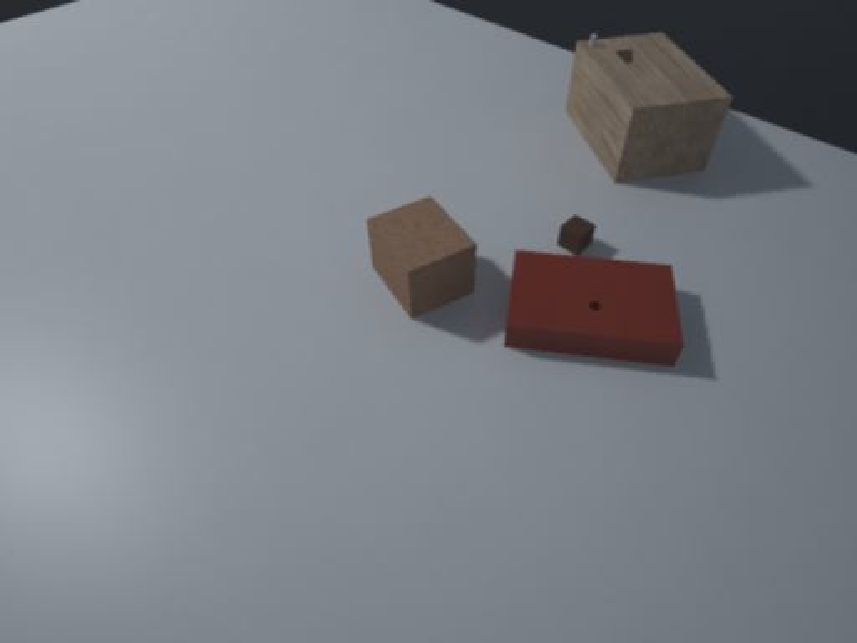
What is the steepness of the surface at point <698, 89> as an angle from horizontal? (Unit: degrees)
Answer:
0°
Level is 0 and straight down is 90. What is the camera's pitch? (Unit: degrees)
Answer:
48°
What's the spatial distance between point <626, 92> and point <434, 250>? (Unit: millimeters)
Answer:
249 mm
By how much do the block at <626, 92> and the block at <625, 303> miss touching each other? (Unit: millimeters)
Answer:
137 mm
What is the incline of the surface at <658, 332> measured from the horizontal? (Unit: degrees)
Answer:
0°
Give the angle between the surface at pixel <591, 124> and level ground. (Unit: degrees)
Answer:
90°
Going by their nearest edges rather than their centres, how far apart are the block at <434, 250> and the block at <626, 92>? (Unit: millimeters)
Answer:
193 mm
